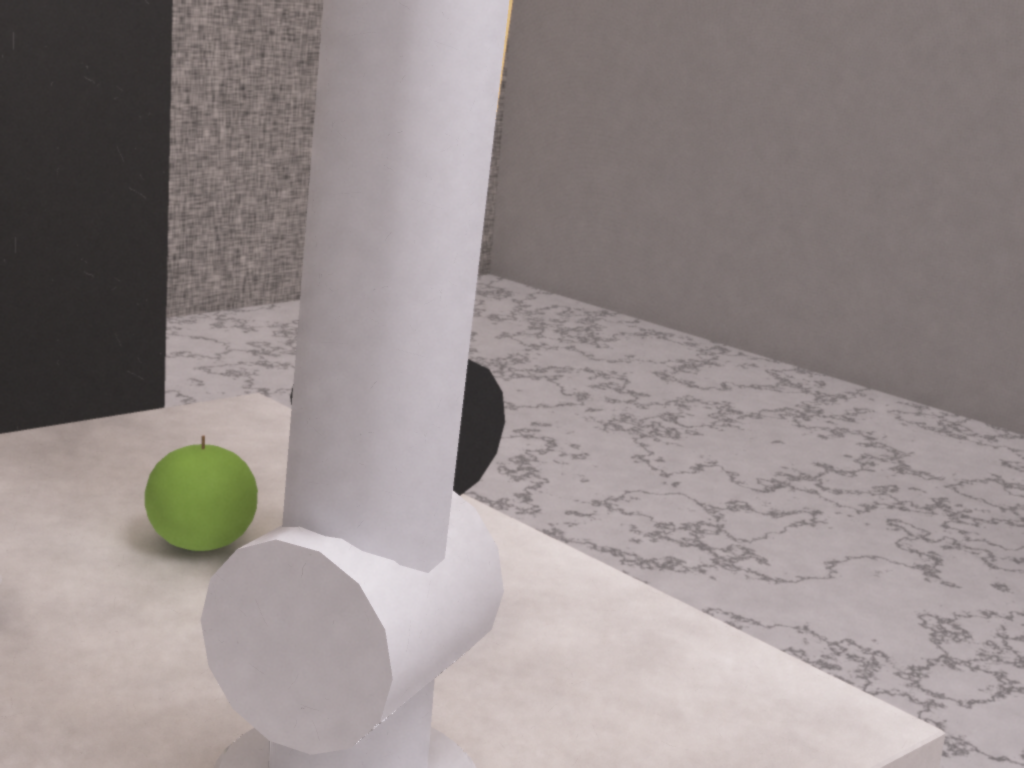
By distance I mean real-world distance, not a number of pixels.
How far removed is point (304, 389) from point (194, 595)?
39.8cm

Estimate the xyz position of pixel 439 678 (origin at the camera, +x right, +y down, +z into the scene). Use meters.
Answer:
(-0.046, 0.189, 0.952)

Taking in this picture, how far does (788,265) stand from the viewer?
461.0 cm

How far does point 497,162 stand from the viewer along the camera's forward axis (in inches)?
212.94

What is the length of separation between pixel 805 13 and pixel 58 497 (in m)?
3.679

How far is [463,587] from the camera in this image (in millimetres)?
737

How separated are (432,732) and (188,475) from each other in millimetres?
342

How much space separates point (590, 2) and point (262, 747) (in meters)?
4.486

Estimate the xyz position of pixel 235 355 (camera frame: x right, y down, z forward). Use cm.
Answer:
(-78.7, -8.1, 423.0)

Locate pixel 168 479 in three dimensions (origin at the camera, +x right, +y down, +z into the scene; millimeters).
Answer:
(-249, 69, 1075)

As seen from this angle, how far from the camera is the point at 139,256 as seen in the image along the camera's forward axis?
158.9cm

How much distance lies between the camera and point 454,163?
2.125 feet

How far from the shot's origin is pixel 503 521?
121.8 centimetres

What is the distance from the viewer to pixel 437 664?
0.726 metres

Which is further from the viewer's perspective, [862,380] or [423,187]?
[862,380]

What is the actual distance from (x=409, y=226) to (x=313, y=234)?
4.9 cm

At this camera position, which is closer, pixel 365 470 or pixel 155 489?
pixel 365 470

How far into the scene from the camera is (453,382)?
69.0 cm

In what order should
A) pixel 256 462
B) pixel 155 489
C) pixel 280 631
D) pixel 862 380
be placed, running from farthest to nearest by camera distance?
pixel 862 380, pixel 256 462, pixel 155 489, pixel 280 631

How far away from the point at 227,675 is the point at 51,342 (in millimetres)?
916

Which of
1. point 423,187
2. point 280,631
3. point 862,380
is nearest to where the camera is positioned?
point 423,187

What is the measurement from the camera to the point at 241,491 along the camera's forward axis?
1087mm

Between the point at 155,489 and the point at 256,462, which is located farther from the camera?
the point at 256,462
